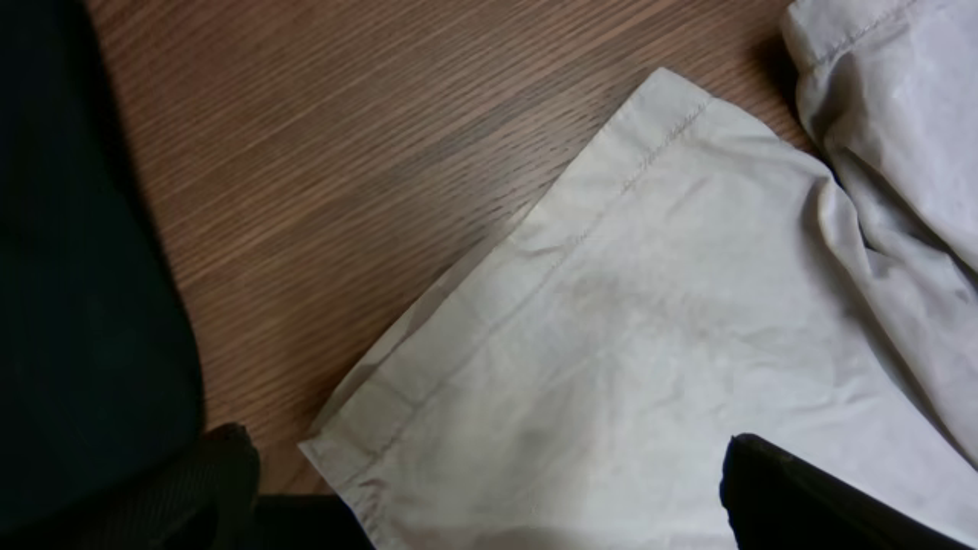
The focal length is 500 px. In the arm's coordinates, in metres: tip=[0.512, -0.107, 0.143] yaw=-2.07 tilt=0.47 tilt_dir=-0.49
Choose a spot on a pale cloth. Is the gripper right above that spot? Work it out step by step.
Pale cloth: pixel (657, 327)
Where the gripper would land: (489, 348)
Gap right in the image: about 0.081 m
Gap up in the image: about 0.011 m
Image right, in the arm's axes = (cos(yaw), sin(yaw)) = (cos(-2.07), sin(-2.07)) = (-0.479, -0.878)
Image up, in the arm's axes = (-sin(yaw), cos(yaw)) = (0.878, -0.479)
Move = gap right * image right + gap up * image up = 0.081 * (-0.479, -0.878) + 0.011 * (0.878, -0.479) = (-0.029, -0.076) m
Target = tip + move = (0.512, -0.107) + (-0.029, -0.076) = (0.483, -0.183) m
Length of the move = sqrt((-0.029)^2 + (-0.076)^2) = 0.081 m
Lined up (within 0.02 m)? 0.081 >= 0.02, so no
